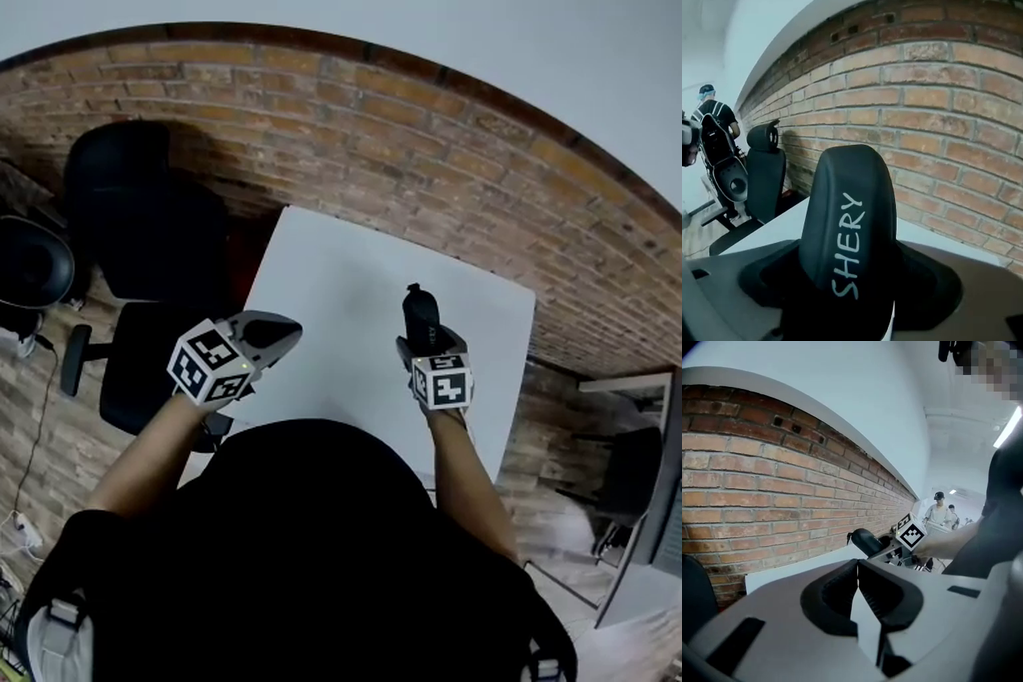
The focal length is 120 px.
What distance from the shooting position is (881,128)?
1.165ft

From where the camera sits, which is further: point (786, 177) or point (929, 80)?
point (786, 177)

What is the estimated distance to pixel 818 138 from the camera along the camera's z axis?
0.545 metres

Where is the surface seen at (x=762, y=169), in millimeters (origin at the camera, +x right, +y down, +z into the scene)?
(-511, -16, 596)

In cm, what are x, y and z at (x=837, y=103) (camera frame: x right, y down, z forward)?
(-5.1, -24.4, 41.4)

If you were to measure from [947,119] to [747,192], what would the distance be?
1.138m

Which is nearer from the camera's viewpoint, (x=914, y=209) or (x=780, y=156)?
(x=914, y=209)

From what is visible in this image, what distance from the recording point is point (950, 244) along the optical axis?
0.980 feet

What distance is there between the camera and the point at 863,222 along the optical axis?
0.079m

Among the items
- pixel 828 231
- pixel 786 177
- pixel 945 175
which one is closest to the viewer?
pixel 828 231

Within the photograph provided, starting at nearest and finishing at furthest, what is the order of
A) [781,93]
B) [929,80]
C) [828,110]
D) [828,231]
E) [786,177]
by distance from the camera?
[828,231] < [929,80] < [828,110] < [781,93] < [786,177]

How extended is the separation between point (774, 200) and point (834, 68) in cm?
63.0

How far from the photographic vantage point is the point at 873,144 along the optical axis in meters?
0.391

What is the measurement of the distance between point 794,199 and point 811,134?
0.581 metres

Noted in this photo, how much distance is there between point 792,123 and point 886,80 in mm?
549

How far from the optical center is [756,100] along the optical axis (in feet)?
2.870

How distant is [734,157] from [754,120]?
1.544 feet

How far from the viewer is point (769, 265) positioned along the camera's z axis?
5.8 centimetres

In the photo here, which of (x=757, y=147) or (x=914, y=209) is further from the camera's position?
(x=757, y=147)

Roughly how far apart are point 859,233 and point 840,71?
47.4 cm

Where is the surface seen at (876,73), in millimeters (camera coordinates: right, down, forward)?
(71, -275, 298)

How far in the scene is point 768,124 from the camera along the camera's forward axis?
1.636 ft

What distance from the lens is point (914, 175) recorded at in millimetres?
343
